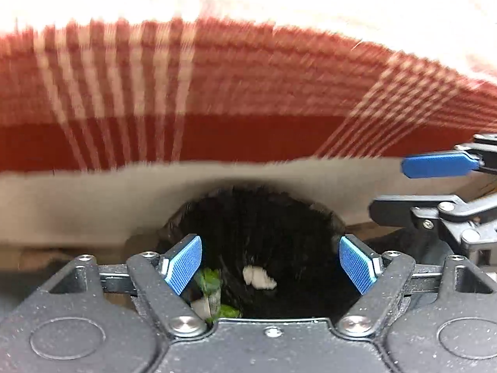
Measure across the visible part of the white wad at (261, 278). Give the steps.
Physical span ≈ 6.0 cm
Edges: (242, 276), (275, 280)
Apparent span = √((275 - 242)² + (280 - 276)²) = 33 px
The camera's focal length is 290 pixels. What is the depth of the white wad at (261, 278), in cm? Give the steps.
Distance = focal length · physical span / apparent span = 290 · 6.0 / 33 = 52.7 cm
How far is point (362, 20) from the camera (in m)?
0.16
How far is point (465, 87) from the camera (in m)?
0.20
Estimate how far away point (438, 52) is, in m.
0.18
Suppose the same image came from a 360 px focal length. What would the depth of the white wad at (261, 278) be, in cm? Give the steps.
Distance = focal length · physical span / apparent span = 360 · 6.0 / 33 = 65.5 cm
